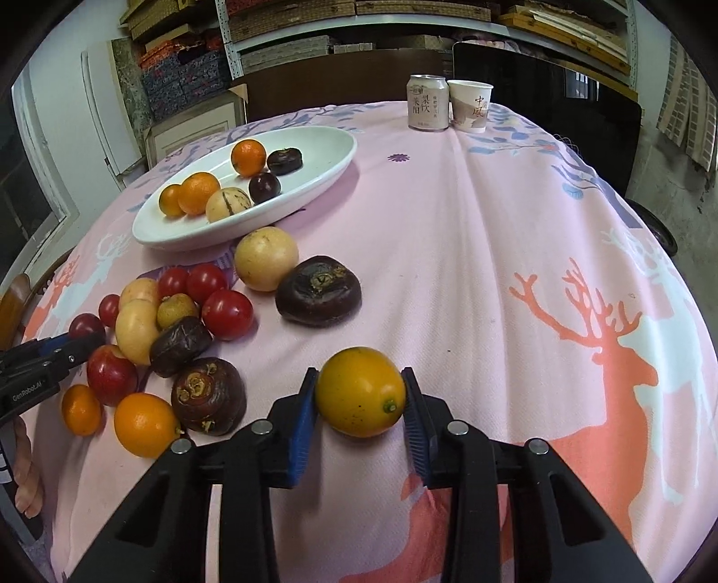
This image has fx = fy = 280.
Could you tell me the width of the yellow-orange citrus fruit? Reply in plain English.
It measures about 3.5 centimetres.

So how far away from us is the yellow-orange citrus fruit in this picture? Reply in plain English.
Its depth is about 9.7 centimetres.

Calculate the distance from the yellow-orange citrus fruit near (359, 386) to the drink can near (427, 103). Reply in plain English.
Looks like 40.3 centimetres.

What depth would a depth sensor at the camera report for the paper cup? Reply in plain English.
Looks like 30.7 centimetres.

